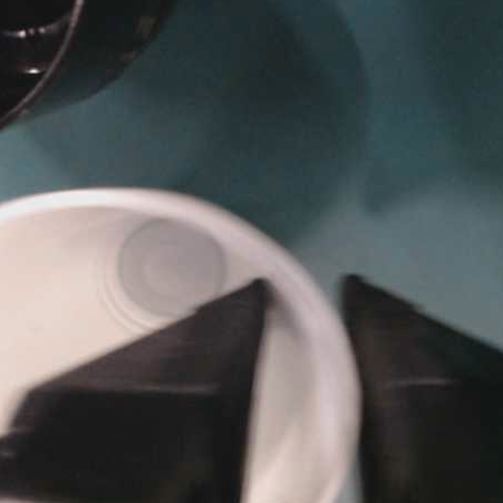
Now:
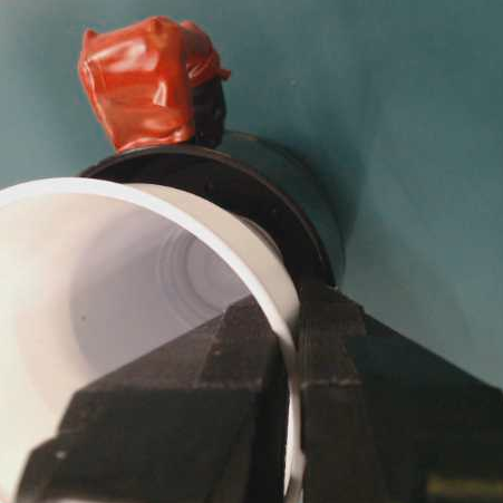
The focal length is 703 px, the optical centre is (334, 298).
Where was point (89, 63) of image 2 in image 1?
out of view
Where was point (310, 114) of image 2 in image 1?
out of view
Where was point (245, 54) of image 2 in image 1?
out of view
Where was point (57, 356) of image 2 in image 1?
out of view
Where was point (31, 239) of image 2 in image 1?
out of view
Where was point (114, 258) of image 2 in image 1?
out of view
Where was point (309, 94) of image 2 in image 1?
out of view
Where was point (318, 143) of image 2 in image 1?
out of view
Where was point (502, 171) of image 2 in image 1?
out of view
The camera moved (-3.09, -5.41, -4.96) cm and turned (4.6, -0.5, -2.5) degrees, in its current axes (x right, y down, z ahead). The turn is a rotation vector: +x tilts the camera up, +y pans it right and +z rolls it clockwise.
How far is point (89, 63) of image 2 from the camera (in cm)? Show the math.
Match in image 1: out of view, so can't triangulate
Estimated depth ≈ 14.0 cm
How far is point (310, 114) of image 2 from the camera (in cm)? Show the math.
Match in image 1: out of view, so can't triangulate
Estimated depth ≈ 20.4 cm
